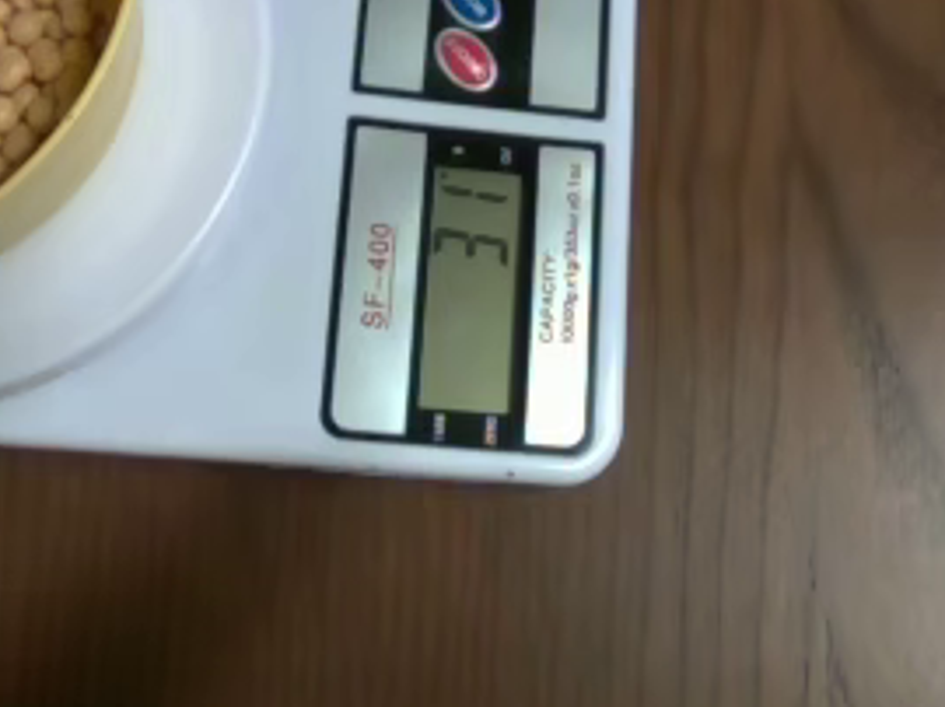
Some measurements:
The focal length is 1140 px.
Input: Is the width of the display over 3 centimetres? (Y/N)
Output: N
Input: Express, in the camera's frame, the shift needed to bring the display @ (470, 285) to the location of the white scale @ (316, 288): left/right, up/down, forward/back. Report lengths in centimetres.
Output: left 3.2 / down 0.1 / back 0.4
